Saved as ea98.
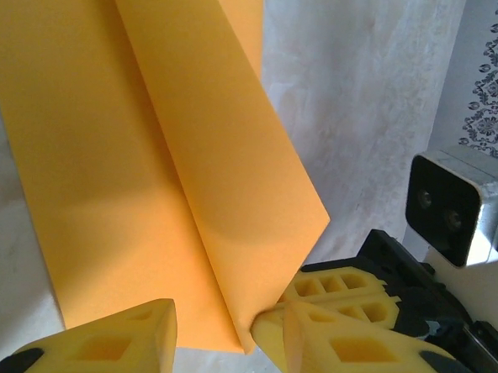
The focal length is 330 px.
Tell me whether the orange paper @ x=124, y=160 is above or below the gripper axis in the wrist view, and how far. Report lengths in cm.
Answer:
3.8 centimeters up
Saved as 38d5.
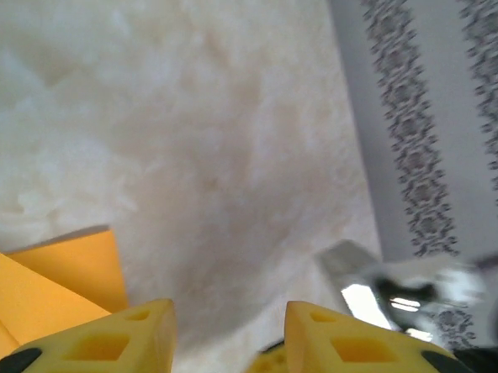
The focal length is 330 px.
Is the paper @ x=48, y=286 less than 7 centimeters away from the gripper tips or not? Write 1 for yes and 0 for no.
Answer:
0
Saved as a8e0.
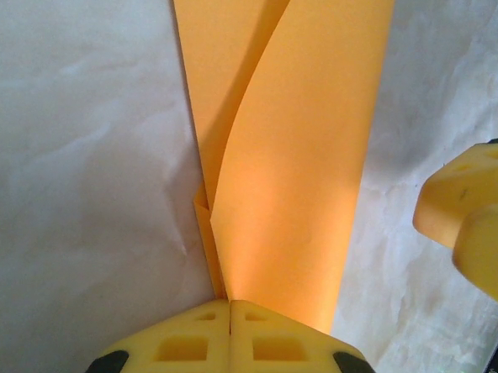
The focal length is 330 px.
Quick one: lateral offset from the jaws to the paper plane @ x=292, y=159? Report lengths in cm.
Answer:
1.8 centimeters to the right
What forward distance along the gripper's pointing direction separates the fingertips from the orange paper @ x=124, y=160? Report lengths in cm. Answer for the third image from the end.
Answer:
2.6 centimeters
